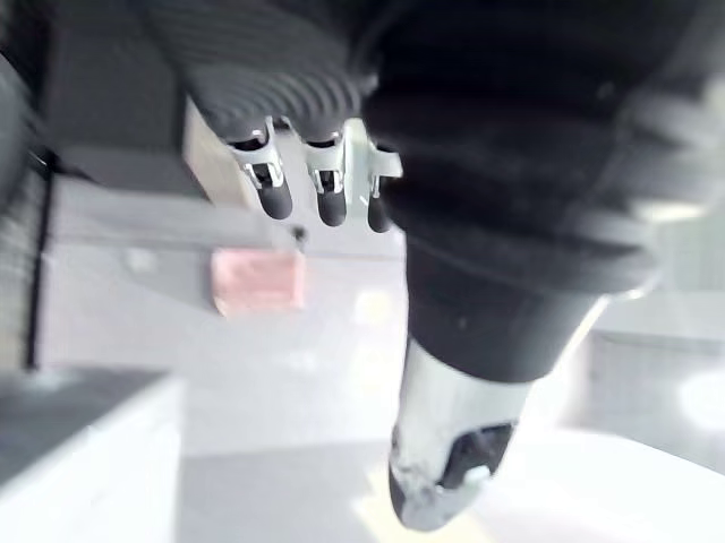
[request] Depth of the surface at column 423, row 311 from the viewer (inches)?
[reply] 3.6
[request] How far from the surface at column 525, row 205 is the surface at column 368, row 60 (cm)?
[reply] 4.7
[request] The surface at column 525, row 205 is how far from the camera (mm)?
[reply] 61
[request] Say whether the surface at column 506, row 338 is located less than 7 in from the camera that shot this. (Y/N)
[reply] Y.
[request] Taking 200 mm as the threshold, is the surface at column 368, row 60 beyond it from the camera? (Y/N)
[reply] N.
